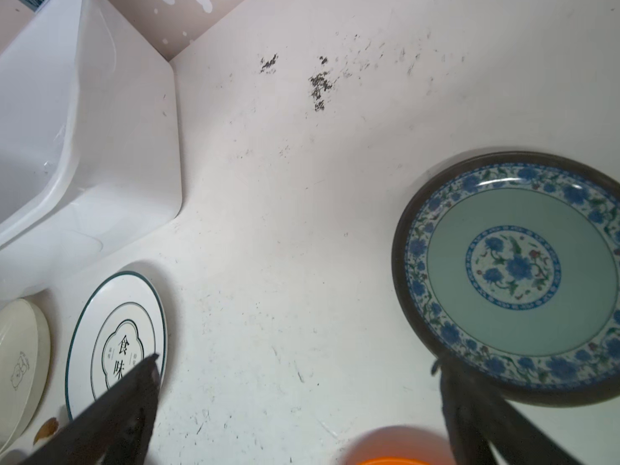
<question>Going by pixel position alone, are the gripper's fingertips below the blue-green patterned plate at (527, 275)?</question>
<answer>yep</answer>
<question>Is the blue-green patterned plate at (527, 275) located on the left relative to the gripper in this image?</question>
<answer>nope</answer>
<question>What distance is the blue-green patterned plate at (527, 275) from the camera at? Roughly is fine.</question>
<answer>8 inches</answer>
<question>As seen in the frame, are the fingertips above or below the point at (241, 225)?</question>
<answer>below</answer>
